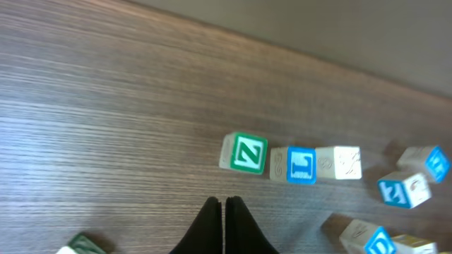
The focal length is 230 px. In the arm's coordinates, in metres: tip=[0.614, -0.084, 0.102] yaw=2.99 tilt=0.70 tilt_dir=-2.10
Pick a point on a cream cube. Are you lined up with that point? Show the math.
Cream cube: pixel (337, 158)
Going straight down, the gripper lands at: (188, 188)
Offset right in the picture ≈ 0.133 m
Offset up in the picture ≈ 0.027 m
Picture right, in the arm's axes = (cos(yaw), sin(yaw)) = (cos(2.99), sin(2.99)) = (-0.989, 0.151)
Picture up, in the arm's axes = (-sin(yaw), cos(yaw)) = (-0.151, -0.989)
Move = offset right × picture right + offset up × picture up = 0.133 × (-0.989, 0.151) + 0.027 × (-0.151, -0.989) = (-0.136, -0.007) m
Goal = tip + move = (0.614, -0.084) + (-0.136, -0.007) = (0.478, -0.091) m
Length of the move = √((-0.136)² + (-0.007)²) = 0.136 m
Lined up (within 0.02 m)? 0.136 ≥ 0.02, so no
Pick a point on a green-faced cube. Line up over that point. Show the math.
Green-faced cube: pixel (244, 150)
Going straight down, the gripper lands at: (188, 188)
Offset right in the picture ≈ 0.040 m
Offset up in the picture ≈ 0.032 m
Picture right, in the arm's axes = (cos(yaw), sin(yaw)) = (cos(2.99), sin(2.99)) = (-0.989, 0.151)
Picture up, in the arm's axes = (-sin(yaw), cos(yaw)) = (-0.151, -0.989)
Move = offset right × picture right + offset up × picture up = 0.040 × (-0.989, 0.151) + 0.032 × (-0.151, -0.989) = (-0.044, -0.026) m
Goal = tip + move = (0.614, -0.084) + (-0.044, -0.026) = (0.570, -0.110) m
Length of the move = √((-0.044)² + (-0.026)²) = 0.051 m
Lined up before moving (within 0.02 m)? 0.051 ≥ 0.02, so no
